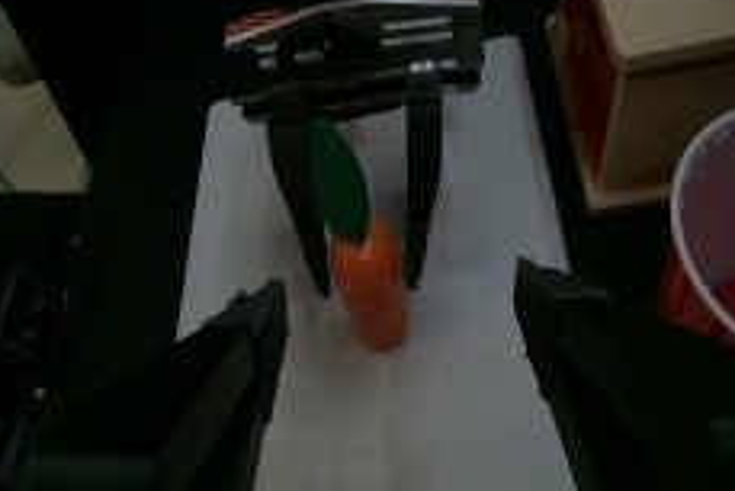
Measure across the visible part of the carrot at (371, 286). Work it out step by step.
Physical span ≈ 3.4 cm
Opposite edges: (342, 293), (401, 279)
Span in the image = √((401 - 342)² + (293 - 279)²) = 61 px
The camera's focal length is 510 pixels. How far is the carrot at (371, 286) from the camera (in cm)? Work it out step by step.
Distance = focal length · physical span / span in the image = 510 · 3.4 / 61 = 28.4 cm
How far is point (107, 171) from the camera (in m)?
0.454
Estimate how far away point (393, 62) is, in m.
0.279
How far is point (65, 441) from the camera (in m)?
0.075
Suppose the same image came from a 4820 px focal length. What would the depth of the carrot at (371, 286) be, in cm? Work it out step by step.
Distance = focal length · physical span / span in the image = 4820 · 3.4 / 61 = 268.7 cm
